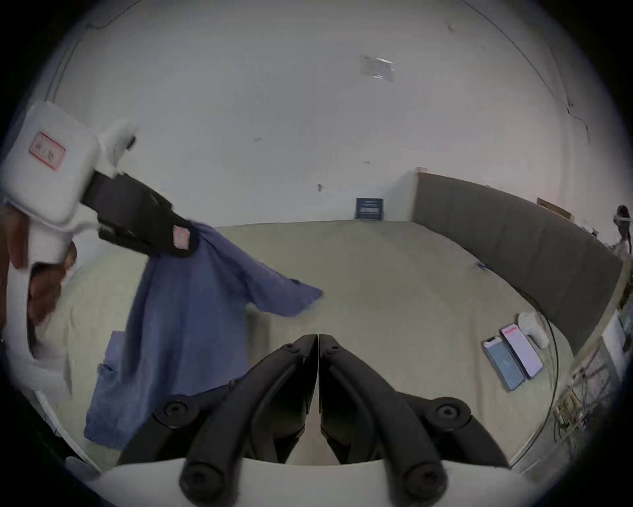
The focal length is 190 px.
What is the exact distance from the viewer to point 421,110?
83.2 centimetres

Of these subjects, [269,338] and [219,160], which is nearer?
[269,338]

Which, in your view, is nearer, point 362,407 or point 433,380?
point 362,407

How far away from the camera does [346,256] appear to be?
631 millimetres

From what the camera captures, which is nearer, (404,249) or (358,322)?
(358,322)

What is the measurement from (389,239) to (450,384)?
621 mm

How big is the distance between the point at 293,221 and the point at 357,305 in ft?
2.511

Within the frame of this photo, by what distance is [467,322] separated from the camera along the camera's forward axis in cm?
32.8

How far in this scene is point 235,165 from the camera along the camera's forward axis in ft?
2.925

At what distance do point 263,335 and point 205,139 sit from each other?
1.047 metres

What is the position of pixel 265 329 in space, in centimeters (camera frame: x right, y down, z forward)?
(-10.5, 15.4, 35.5)

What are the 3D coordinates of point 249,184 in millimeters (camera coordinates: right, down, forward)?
(-373, -386, 947)

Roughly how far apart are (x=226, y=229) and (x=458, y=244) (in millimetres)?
1149

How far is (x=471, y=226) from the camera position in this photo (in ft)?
1.920

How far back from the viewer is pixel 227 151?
84.8 centimetres

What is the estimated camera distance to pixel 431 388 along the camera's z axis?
0.223m

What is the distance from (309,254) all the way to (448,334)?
1.601ft

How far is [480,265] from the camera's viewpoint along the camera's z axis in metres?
0.498

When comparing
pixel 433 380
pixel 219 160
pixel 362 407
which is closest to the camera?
pixel 362 407

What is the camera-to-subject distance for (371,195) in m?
1.063

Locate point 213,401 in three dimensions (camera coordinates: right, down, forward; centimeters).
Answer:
(-3.9, 5.5, 4.9)

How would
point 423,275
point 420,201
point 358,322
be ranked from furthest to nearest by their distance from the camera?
point 420,201 > point 423,275 > point 358,322

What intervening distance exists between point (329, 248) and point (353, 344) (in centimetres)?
42.0
